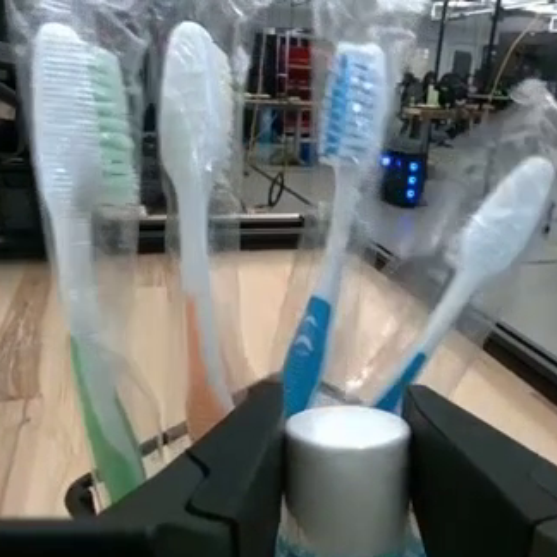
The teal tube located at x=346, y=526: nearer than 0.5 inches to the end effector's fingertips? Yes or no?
No
